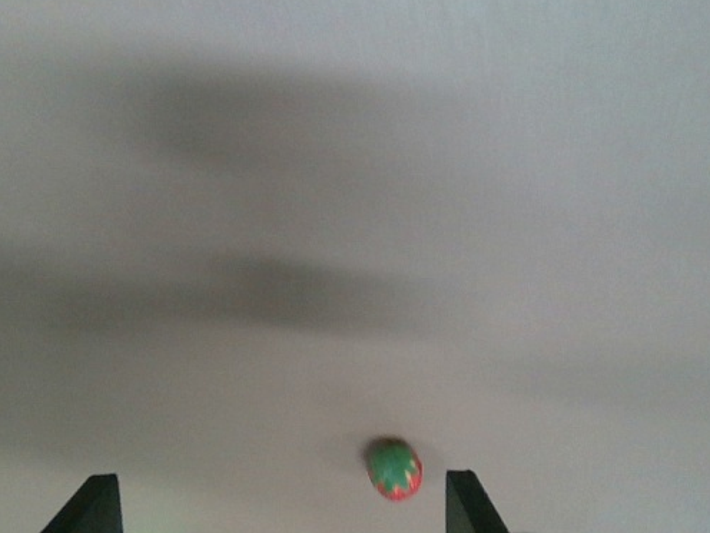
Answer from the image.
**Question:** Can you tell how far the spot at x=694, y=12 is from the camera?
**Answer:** Close to 23.9cm.

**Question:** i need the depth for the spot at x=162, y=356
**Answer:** 30.7cm from the camera.

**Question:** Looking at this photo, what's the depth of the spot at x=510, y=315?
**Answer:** Roughly 29.8cm from the viewpoint.

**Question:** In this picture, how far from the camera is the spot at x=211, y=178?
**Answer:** Close to 26.5cm.

